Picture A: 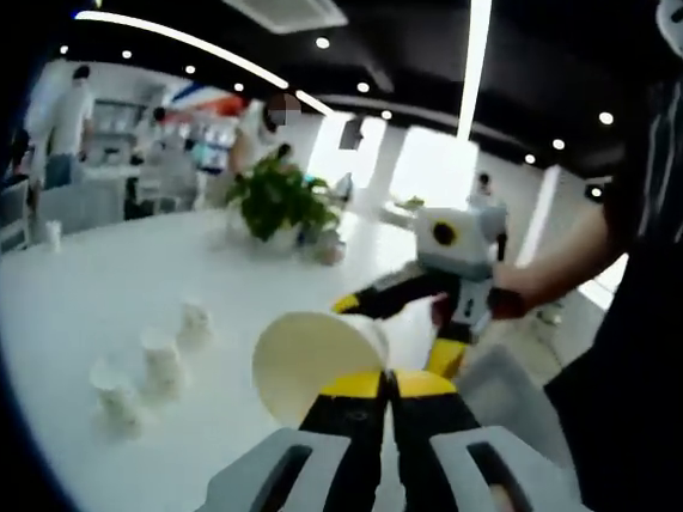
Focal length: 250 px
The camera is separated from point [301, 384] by 11 centimeters.
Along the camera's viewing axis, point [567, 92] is 163 centimeters out.
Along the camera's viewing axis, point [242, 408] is 29 centimeters out.
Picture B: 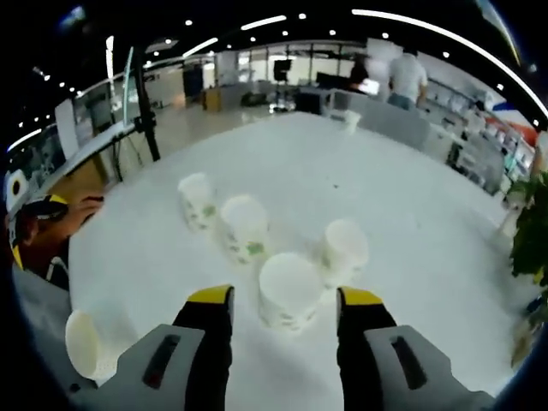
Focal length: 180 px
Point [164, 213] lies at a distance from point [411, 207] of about 53 centimeters.
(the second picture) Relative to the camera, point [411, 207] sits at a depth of 34 centimeters.
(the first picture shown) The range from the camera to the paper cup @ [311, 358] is 11 centimeters.
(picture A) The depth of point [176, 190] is 230 centimeters.
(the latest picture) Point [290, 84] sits 432 centimeters from the camera.
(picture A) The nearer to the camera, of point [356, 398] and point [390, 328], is point [356, 398].
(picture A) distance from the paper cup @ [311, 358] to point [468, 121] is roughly 470 centimeters
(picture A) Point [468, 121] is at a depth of 355 centimeters.
